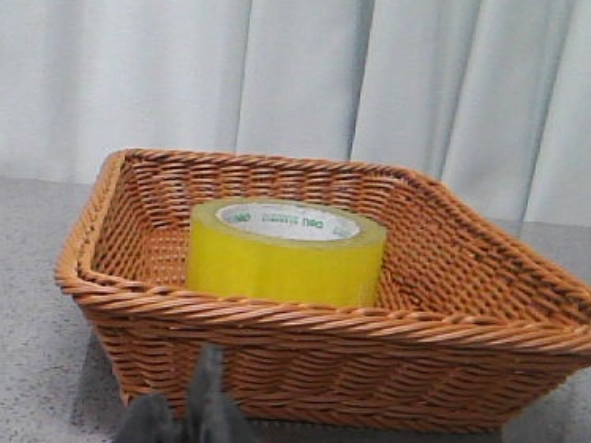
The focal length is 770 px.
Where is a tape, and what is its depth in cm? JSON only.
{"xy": [261, 247], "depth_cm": 39.5}
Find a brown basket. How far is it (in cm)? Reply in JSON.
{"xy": [479, 326], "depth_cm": 30.2}
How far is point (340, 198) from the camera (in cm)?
61.2
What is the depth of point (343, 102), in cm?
76.5
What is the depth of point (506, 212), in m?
0.816
